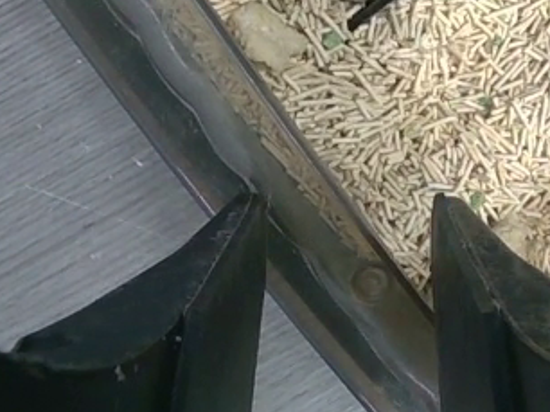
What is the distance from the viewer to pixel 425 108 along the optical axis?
0.188 metres

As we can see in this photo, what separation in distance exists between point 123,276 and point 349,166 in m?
0.084

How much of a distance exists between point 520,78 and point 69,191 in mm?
140

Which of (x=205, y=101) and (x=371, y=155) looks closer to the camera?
(x=205, y=101)

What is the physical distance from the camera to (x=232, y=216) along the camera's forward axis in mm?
127

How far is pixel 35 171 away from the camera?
22.4cm

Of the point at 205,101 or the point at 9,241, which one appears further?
the point at 9,241

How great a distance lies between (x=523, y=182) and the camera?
0.611 feet

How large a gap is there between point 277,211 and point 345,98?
0.063 meters

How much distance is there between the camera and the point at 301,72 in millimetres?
188

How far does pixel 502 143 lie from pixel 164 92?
3.76 inches

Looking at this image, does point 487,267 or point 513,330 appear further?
point 487,267

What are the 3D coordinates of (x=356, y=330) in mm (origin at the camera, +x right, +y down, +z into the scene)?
(17, 24, 142)

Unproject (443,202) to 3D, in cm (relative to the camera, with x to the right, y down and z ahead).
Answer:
(3.3, -0.1, 13.6)

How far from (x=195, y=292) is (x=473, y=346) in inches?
1.40

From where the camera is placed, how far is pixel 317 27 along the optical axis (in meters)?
0.188

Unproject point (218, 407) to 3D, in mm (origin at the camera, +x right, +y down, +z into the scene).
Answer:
(-7, 26, 97)

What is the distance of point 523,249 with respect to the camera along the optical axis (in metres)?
0.198

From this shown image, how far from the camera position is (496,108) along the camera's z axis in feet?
0.616

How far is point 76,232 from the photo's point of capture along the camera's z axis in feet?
0.745

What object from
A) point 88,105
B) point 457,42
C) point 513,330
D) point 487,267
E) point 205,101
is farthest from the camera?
point 88,105

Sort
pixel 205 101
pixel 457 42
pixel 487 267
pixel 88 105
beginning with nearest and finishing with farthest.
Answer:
pixel 487 267 < pixel 205 101 < pixel 457 42 < pixel 88 105

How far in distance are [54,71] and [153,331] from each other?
0.158m
